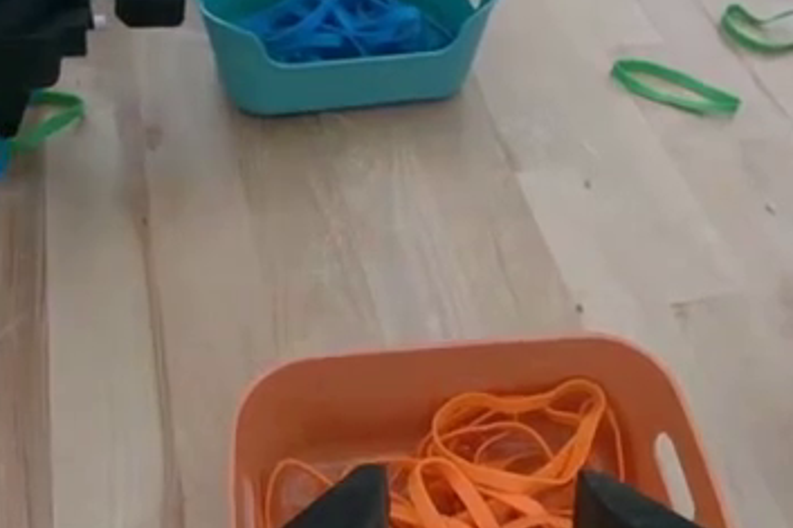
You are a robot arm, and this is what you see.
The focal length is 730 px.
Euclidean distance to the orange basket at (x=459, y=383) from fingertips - 16 cm.
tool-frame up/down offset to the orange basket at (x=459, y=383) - Down by 4 cm.
